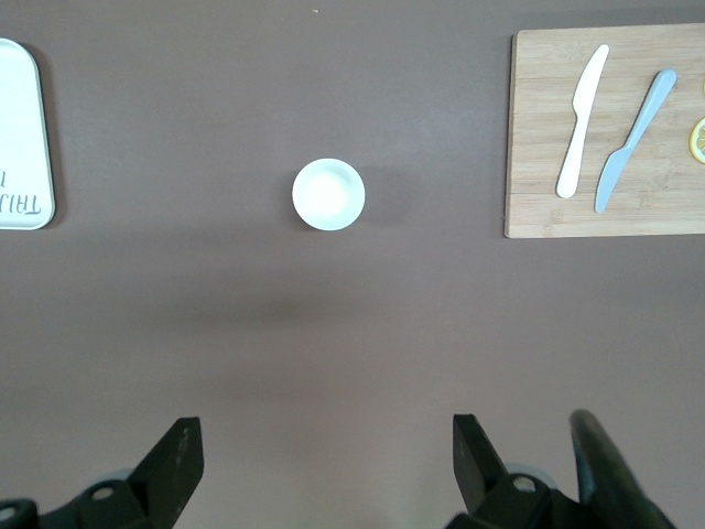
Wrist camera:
The distance from the camera to the spot at column 424, row 64 comes out to 498 mm.
The range from the camera to the spot at column 218, row 364 is 578 mm.
In this image, the depth of the spot at column 235, row 126 is roughly 514 mm.
